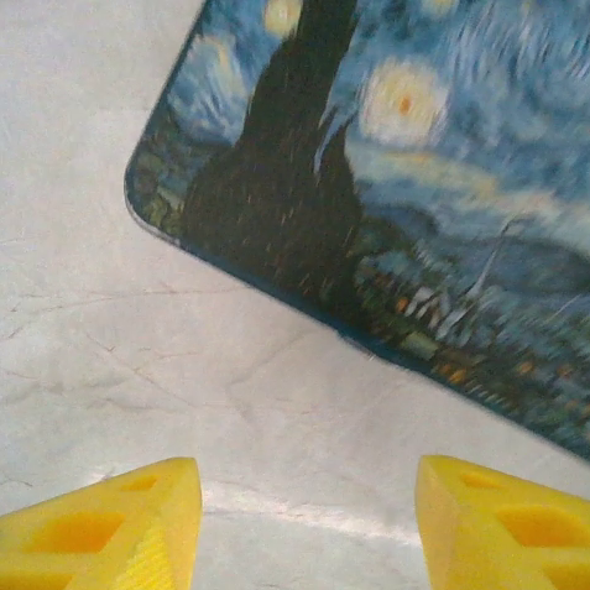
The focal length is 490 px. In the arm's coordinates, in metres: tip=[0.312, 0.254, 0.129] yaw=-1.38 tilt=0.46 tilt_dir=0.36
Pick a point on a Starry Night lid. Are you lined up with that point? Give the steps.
Starry Night lid: at (459, 179)
Spot straight below the gripper: (327, 379)
Gap right in the image: about 0.038 m
Gap up in the image: about 0.065 m
Image right, in the arm's axes = (cos(yaw), sin(yaw)) = (cos(-1.38), sin(-1.38)) = (0.190, -0.982)
Image up, in the arm's axes = (-sin(yaw), cos(yaw)) = (0.982, 0.190)
Move = gap right * image right + gap up * image up = 0.038 * (0.190, -0.982) + 0.065 * (0.982, 0.190) = (0.071, -0.025) m
Goal = tip + move = (0.312, 0.254) + (0.071, -0.025) = (0.383, 0.229) m
Length of the move = sqrt(0.071^2 + (-0.025)^2) = 0.075 m
Lined up (within 0.02 m)? 0.075 >= 0.02, so no
